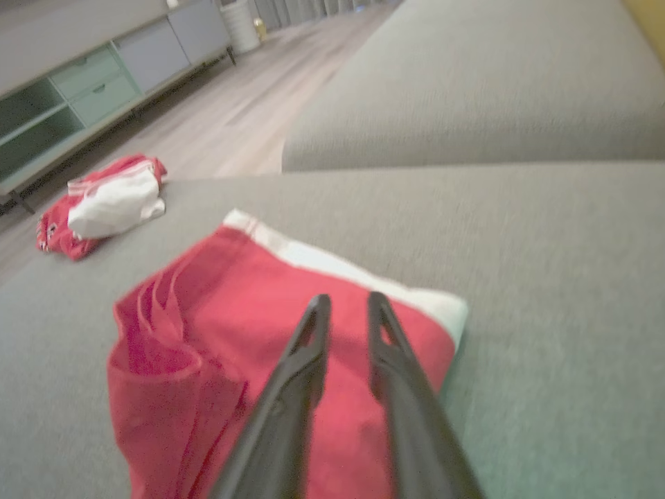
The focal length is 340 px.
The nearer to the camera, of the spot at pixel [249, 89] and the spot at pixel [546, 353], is the spot at pixel [546, 353].
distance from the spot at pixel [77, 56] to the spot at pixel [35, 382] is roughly 2325 mm
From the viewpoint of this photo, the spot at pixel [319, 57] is 2360 mm away.
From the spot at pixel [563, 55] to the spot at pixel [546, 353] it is 492 mm.
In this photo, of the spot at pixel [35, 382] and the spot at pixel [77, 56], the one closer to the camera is the spot at pixel [35, 382].
